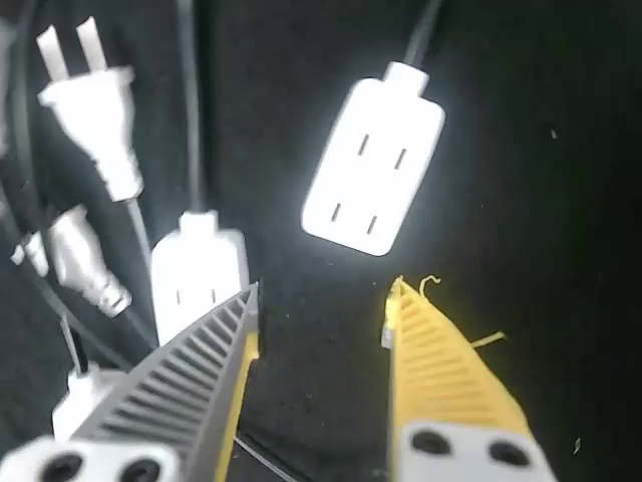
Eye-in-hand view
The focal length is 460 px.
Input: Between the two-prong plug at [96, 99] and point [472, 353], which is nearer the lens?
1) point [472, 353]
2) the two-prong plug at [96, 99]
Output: 1
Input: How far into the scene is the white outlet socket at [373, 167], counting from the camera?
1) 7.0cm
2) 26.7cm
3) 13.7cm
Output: 3
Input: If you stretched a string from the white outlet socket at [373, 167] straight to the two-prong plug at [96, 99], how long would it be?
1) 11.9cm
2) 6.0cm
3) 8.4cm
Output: 3
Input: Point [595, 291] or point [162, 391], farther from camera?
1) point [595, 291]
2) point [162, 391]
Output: 1
